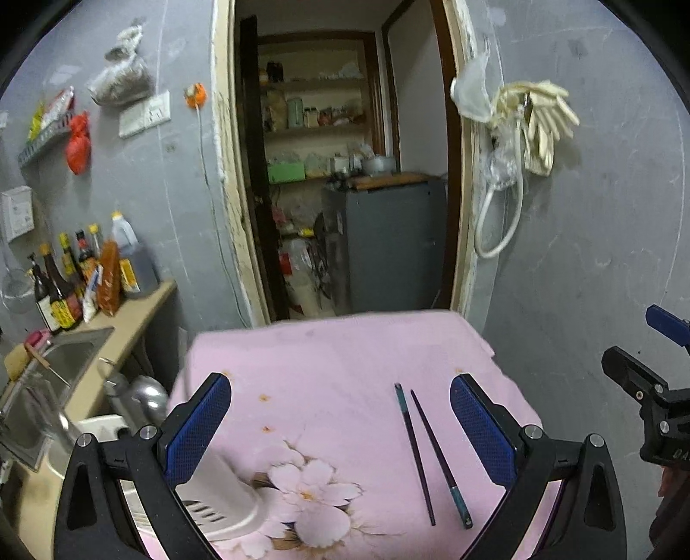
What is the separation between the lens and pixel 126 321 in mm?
490

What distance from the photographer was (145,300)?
0.574m

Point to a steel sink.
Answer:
(72, 350)

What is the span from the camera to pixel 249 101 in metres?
1.111

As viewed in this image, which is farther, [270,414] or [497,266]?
[497,266]

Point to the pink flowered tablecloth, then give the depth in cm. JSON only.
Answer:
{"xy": [337, 379], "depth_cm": 34.1}

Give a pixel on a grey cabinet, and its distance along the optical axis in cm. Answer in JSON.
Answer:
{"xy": [388, 241], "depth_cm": 112.9}

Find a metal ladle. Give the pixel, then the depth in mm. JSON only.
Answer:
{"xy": [142, 396], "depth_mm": 142}

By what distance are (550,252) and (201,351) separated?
85.6 centimetres

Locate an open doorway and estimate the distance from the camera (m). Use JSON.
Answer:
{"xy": [345, 172], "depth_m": 1.279}

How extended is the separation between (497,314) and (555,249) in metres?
0.369

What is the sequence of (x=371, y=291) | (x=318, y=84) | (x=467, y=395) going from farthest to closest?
(x=318, y=84)
(x=371, y=291)
(x=467, y=395)

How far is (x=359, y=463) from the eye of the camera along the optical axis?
0.779ft

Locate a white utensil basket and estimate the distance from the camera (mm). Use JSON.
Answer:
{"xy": [216, 504], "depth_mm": 137}

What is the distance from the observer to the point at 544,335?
2.035 ft

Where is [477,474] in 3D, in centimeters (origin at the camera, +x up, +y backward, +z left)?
(-18.0, -20.3, -14.0)

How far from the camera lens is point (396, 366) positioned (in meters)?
0.357

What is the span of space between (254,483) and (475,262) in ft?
2.861

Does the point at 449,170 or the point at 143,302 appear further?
the point at 449,170

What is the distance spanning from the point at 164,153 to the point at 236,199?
0.253m

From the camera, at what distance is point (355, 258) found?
113.2 cm

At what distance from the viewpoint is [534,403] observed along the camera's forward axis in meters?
0.656

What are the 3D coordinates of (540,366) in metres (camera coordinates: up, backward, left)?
(-0.208, -0.638, -0.621)
